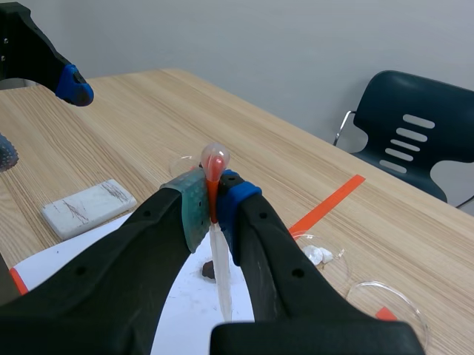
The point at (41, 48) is 22 cm above the work surface.
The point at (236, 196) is 23 cm above the work surface.
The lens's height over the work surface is 30 cm.
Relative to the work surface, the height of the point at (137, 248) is 23 cm.
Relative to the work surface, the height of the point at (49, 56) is 22 cm.
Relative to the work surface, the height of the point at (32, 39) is 23 cm.
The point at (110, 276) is 24 cm above the work surface.
